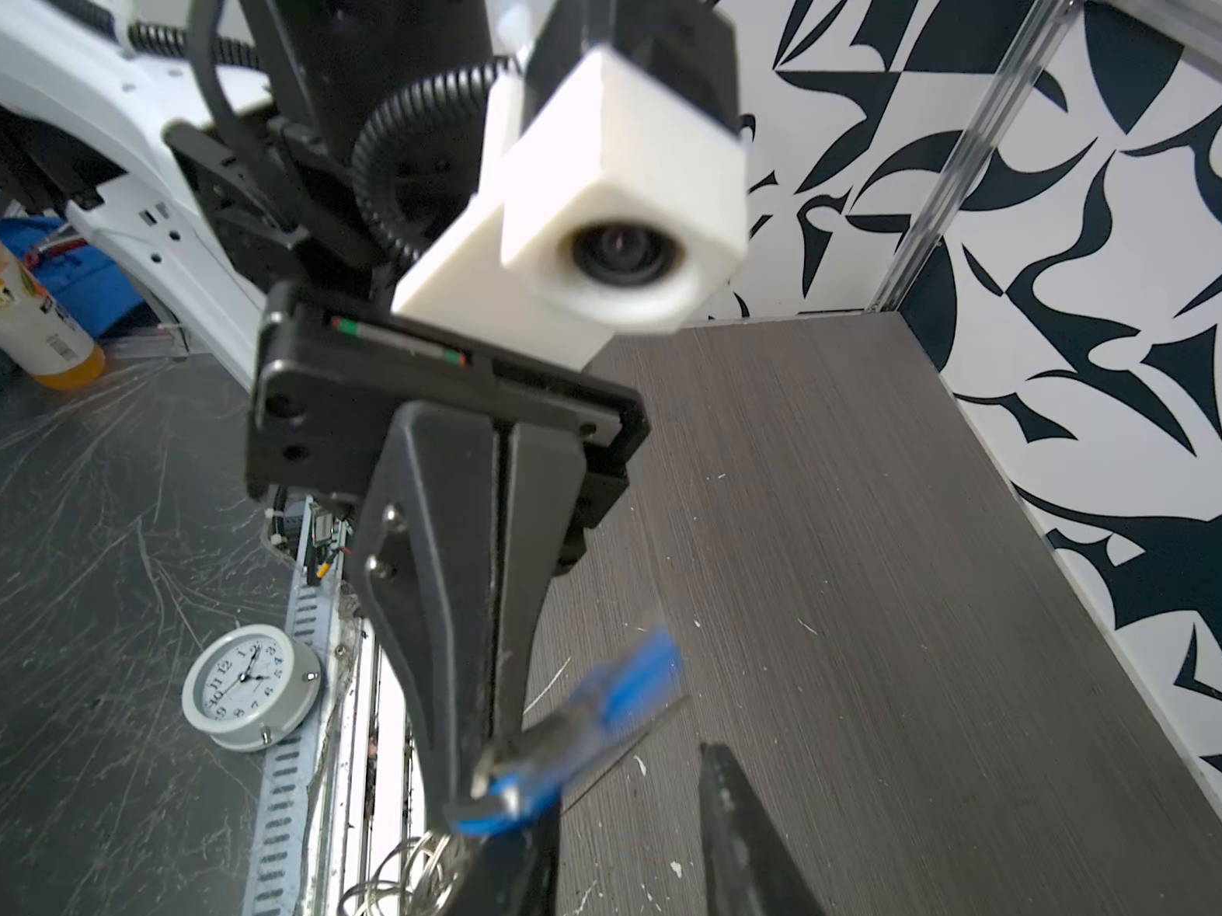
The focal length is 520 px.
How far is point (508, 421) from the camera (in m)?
0.126
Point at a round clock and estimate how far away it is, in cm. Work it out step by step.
Pixel: (251, 687)
Endpoints: (201, 654), (300, 720)
Span in pixels = sqrt((300 - 201)**2 + (720 - 654)**2) = 119 px
True span ~ 9.4 cm
Depth = focal length * true span / span in pixels = 520 * 9.4 / 119 = 41.1 cm
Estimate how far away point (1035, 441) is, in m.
0.663
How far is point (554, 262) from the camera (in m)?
0.086
